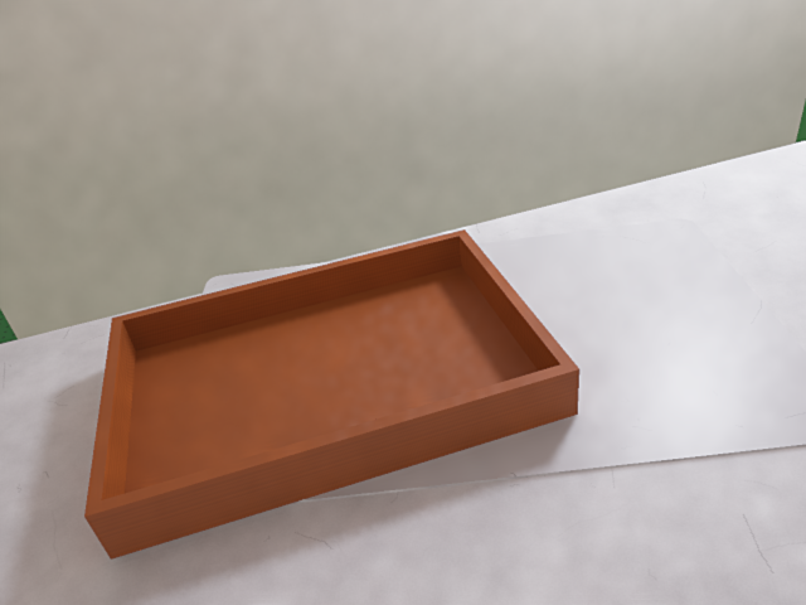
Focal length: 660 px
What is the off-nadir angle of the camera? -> About 55 deg
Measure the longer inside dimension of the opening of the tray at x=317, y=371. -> About 27.9 centimeters
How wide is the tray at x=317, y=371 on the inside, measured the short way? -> About 18.2 centimeters
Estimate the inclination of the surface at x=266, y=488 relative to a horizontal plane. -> About 90 deg
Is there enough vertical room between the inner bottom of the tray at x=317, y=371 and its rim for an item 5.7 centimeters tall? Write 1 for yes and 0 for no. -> 0
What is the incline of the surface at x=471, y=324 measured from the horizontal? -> About 0 deg
